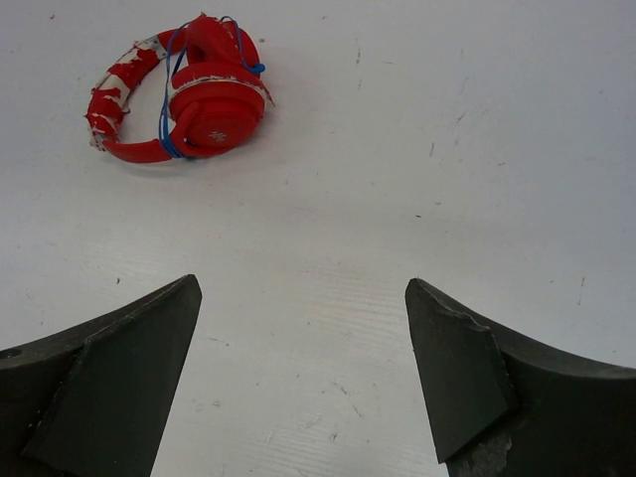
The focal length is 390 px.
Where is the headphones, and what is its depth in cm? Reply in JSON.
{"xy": [215, 98], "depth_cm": 33.1}
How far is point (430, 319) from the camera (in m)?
0.120
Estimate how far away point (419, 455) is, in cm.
29.0
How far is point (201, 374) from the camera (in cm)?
33.0
